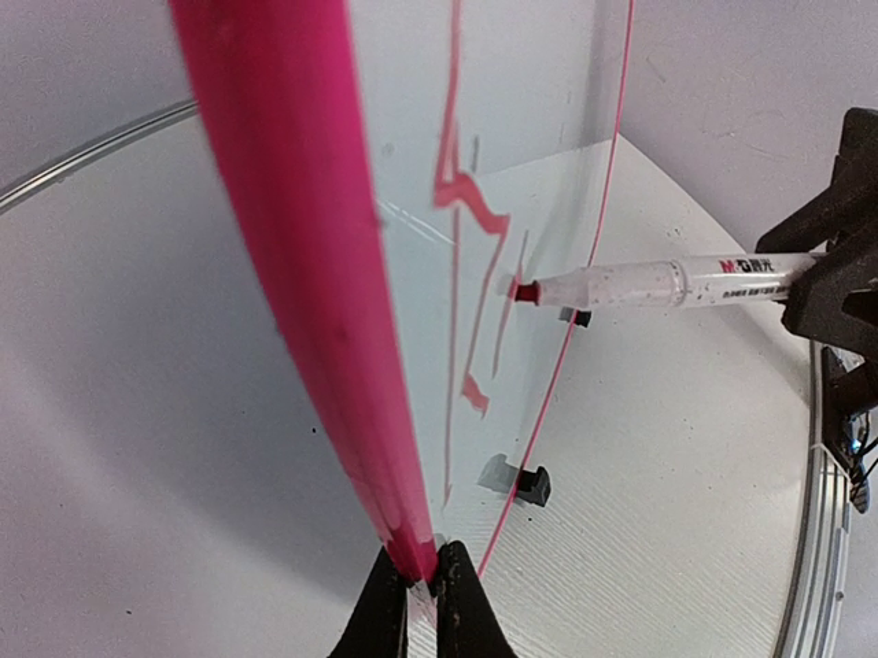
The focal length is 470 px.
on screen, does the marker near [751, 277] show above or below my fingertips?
In the picture, the marker near [751, 277] is above the fingertips.

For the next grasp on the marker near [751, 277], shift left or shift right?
I'd say right.

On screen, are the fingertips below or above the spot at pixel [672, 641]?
In the 2D image, the fingertips are above the spot at pixel [672, 641].

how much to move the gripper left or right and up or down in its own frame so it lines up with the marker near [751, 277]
Shift 6.6cm right and 6.1cm up.

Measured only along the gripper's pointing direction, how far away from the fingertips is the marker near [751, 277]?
1.4cm ahead.

